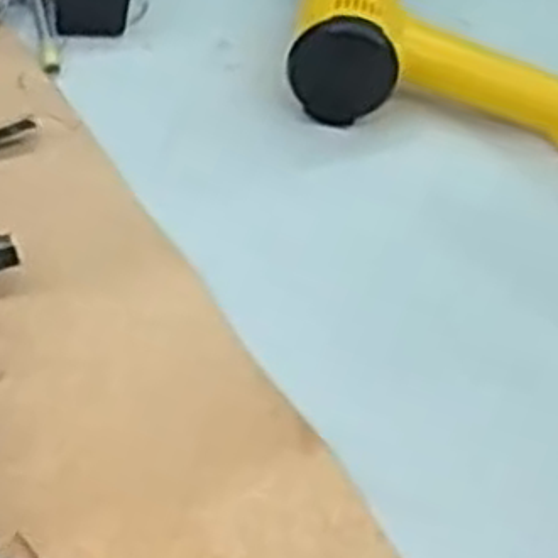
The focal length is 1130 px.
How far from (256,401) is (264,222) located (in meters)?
0.162

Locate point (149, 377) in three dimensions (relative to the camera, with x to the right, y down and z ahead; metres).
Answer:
(-0.062, 0.047, 0.533)

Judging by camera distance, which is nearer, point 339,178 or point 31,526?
point 31,526

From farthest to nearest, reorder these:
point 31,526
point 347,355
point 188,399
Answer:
point 347,355
point 188,399
point 31,526

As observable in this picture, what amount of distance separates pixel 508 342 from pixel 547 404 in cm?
4.9

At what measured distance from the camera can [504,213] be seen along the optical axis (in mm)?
682

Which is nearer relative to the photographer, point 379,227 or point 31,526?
point 31,526

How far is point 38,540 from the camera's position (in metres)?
0.453

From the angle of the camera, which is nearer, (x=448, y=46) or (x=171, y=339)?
(x=171, y=339)

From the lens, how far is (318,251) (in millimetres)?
648

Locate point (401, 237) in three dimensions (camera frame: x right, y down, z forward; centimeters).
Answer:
(7.0, -2.4, 66.5)

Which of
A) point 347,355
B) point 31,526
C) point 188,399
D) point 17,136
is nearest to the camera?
point 31,526

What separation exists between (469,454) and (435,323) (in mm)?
97

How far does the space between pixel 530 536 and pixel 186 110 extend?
0.356 metres

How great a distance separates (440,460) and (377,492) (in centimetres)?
3.8

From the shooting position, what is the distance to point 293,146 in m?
0.710

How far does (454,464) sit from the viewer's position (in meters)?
0.526

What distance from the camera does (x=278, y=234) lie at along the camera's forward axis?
65.4 centimetres

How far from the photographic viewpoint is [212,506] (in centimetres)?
47.8

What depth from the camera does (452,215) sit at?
68.1 cm

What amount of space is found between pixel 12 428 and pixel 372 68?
334 millimetres

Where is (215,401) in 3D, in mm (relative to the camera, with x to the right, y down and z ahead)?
(-30, 57, 523)

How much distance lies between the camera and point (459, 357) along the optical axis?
23.19 inches
